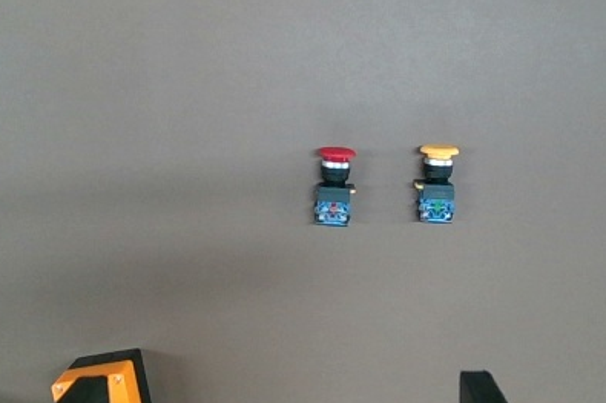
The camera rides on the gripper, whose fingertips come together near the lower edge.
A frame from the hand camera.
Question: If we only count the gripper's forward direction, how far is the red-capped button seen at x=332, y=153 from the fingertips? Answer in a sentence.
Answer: The gripper's remaining advance to be level with the red-capped button seen at x=332, y=153 is 435 mm.

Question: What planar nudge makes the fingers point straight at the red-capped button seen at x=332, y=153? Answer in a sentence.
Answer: The horizontal and vertical correction to target the red-capped button seen at x=332, y=153 is 23 mm right and 24 mm up.

